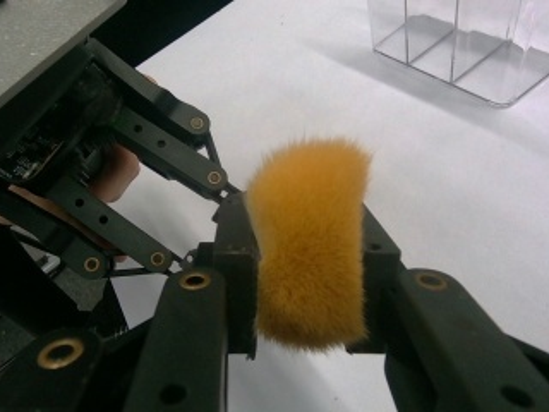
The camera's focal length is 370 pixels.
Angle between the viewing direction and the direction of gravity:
38°
